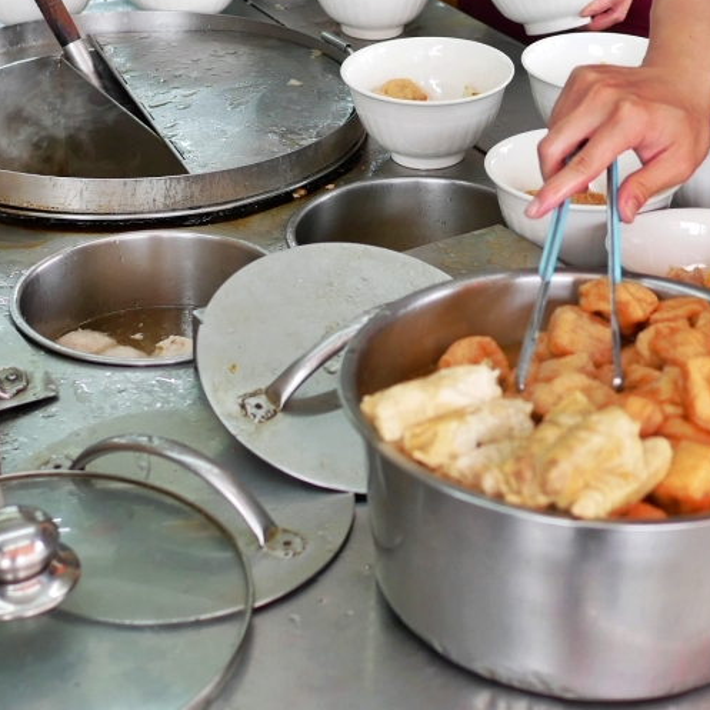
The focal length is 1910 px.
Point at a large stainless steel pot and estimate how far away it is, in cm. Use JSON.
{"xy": [559, 560], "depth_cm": 105.9}
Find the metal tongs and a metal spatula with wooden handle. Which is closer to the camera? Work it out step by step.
Metal tongs: pixel (550, 276), depth ≈ 126.9 cm
Metal spatula with wooden handle: pixel (96, 69), depth ≈ 189.3 cm
Compare the depths: 126.9 < 189.3
Closer to the camera: metal tongs
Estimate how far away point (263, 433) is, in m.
1.325
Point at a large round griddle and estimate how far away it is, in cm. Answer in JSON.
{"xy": [73, 136], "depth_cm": 194.2}
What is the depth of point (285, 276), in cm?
148.9
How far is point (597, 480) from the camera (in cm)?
105.8
